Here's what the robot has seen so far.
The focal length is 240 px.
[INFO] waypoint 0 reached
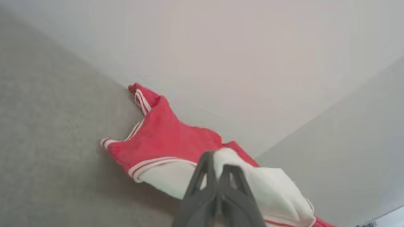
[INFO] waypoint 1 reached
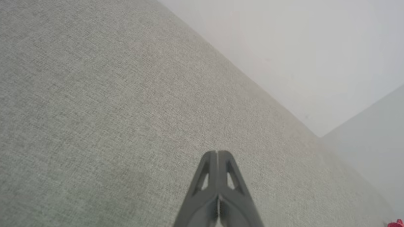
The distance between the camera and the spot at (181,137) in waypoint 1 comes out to 21.9 cm.
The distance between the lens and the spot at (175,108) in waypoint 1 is 23.8 cm.
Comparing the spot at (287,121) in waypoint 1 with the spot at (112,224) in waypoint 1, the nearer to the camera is the spot at (112,224) in waypoint 1.
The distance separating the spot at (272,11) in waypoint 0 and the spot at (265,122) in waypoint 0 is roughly 30.1 cm.
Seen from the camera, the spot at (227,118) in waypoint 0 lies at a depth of 63.8 cm.
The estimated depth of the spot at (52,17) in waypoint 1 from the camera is 21.9 cm.
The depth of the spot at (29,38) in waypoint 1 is 19.2 cm.
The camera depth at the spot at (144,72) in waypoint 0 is 52.7 cm.
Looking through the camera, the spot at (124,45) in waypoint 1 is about 25.5 cm away.
